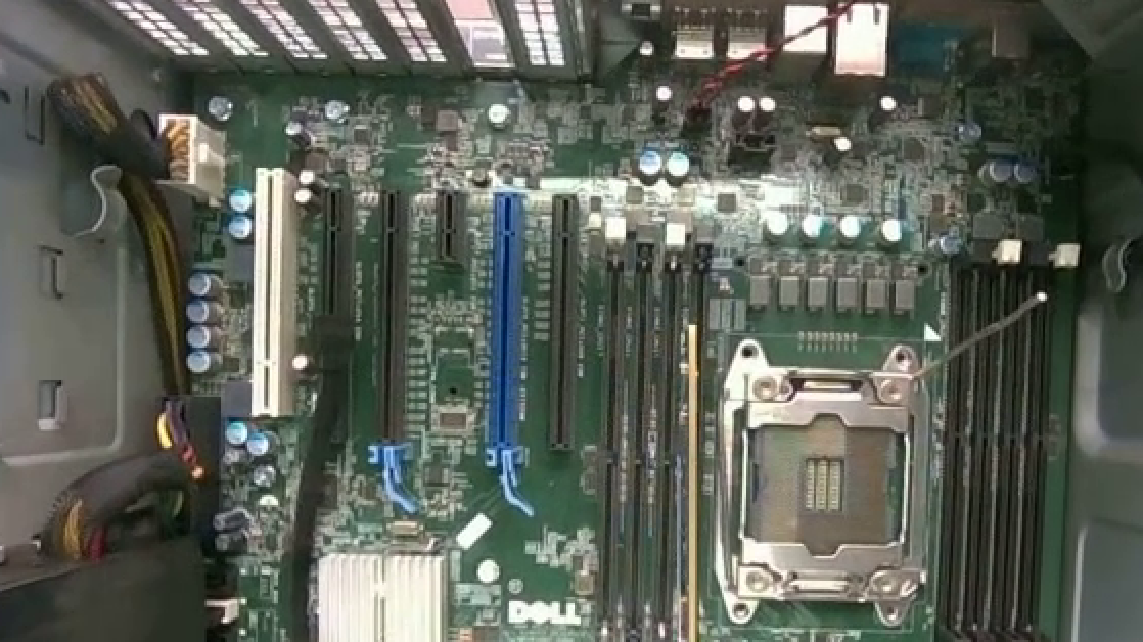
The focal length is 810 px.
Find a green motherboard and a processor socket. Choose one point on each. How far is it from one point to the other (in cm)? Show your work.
Green motherboard: at (542, 238), depth ~ 29.1 cm
Processor socket: at (825, 448), depth ~ 29.1 cm
Offset in the image plane ~ 12.7 cm
Depth offset = 29.1 - 29.1 = 0.0 cm
Total distance = sqrt(offset in the image plane**2 + depth offset**2) = sqrt(12.7**2 + 0.0**2) = 12.7 cm
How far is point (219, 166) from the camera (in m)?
0.281
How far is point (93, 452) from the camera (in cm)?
25.0
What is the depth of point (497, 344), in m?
0.283
